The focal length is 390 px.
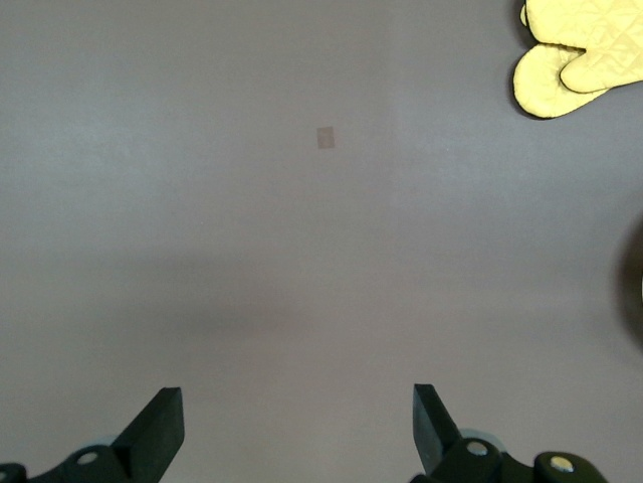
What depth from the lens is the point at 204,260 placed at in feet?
1.921

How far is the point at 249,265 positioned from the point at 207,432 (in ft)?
0.924

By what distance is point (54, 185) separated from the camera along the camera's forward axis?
0.580 meters

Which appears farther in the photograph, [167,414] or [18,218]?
[18,218]

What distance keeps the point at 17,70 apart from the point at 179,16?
0.251 m

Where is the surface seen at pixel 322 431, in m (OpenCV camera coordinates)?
(-0.004, 0.292, 0.612)

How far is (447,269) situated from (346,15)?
0.387 meters

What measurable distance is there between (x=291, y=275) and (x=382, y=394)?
0.764ft

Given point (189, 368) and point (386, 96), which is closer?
point (386, 96)

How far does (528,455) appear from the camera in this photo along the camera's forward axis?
605 mm

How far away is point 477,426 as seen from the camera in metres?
0.602

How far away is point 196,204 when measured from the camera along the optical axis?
576mm

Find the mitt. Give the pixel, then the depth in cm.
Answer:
[579,60], 51.5 cm

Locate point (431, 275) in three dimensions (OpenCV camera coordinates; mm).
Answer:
(158, 43, 576)

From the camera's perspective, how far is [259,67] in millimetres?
550

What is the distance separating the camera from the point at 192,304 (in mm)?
595

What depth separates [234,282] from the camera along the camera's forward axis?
58.8 cm

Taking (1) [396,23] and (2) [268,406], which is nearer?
(1) [396,23]
